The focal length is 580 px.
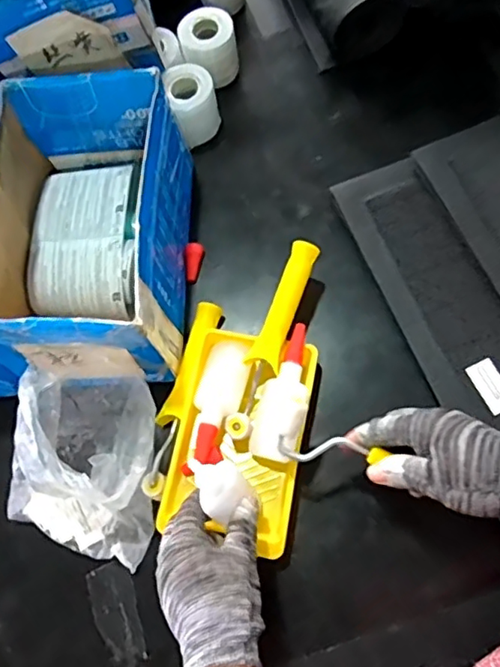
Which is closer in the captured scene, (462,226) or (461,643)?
(461,643)

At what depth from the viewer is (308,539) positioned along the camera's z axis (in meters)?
0.546

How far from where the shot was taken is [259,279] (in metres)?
0.638

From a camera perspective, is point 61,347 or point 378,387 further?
point 378,387

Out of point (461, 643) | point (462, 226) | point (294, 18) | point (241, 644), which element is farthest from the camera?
point (294, 18)

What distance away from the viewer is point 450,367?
1.871 ft

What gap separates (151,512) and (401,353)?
29.4 cm

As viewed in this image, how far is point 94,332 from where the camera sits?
479 millimetres

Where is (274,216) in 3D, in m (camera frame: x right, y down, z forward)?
(0.028, -0.131, 0.650)

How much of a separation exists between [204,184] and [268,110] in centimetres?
12.0

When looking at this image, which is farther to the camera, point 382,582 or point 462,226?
point 462,226

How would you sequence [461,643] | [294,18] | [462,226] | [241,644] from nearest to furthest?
[241,644] → [461,643] → [462,226] → [294,18]

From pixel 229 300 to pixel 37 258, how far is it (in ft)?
0.675

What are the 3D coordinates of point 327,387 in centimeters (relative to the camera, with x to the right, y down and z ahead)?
(8.2, 5.7, 61.6)

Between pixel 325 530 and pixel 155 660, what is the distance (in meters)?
0.190

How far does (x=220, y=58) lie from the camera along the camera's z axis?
665 mm

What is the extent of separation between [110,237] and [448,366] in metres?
0.365

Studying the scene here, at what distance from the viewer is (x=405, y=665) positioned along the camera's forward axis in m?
0.500

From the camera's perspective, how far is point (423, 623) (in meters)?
0.511

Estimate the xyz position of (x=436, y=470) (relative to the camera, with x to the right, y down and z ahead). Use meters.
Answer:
(0.133, 0.097, 0.419)

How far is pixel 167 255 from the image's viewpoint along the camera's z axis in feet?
1.882

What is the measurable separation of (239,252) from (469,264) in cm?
24.2

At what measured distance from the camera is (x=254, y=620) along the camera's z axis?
0.416m
